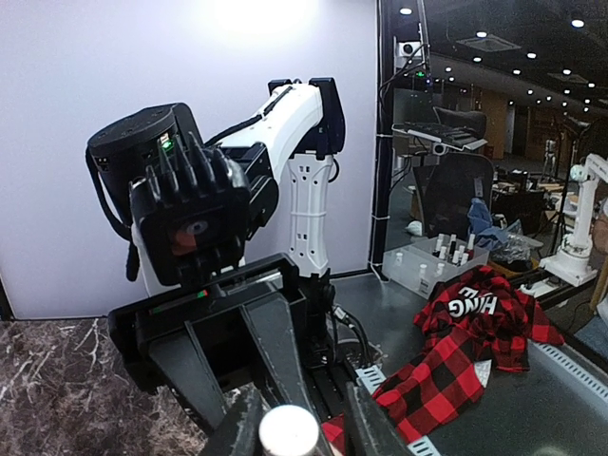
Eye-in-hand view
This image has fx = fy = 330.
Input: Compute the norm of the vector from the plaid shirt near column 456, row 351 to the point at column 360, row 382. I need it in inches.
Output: 6.4 in
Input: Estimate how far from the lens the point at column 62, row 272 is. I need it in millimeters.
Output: 643 mm
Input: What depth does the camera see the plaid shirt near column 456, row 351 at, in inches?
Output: 18.0 in
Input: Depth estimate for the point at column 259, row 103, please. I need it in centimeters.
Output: 64.4 cm
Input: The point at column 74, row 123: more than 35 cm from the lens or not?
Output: Yes
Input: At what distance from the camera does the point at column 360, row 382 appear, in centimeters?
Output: 47.9 cm
